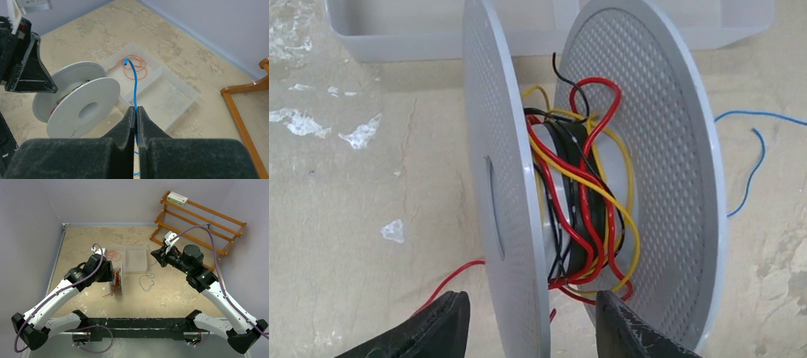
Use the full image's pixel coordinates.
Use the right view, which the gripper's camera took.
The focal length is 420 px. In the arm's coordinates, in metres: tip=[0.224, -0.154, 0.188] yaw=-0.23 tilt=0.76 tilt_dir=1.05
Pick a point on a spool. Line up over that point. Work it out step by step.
Spool: pixel (639, 138)
Where the gripper would land: (531, 299)
Offset right in the picture: about 0.052 m
Offset up in the picture: about 0.059 m
Picture right, in the arm's axes = (cos(yaw), sin(yaw)) = (cos(-0.23), sin(-0.23)) = (0.974, -0.228)
Picture up, in the arm's axes = (-sin(yaw), cos(yaw)) = (0.228, 0.974)
Move = offset right * picture right + offset up * picture up = 0.052 * (0.974, -0.228) + 0.059 * (0.228, 0.974) = (0.064, 0.046) m
Target = tip + move = (0.224, -0.154) + (0.064, 0.046) = (0.288, -0.108) m
Distance to move = sqrt(0.064^2 + 0.046^2) = 0.079 m
Already lined up (within 0.02 m)? 0.079 >= 0.02, so no
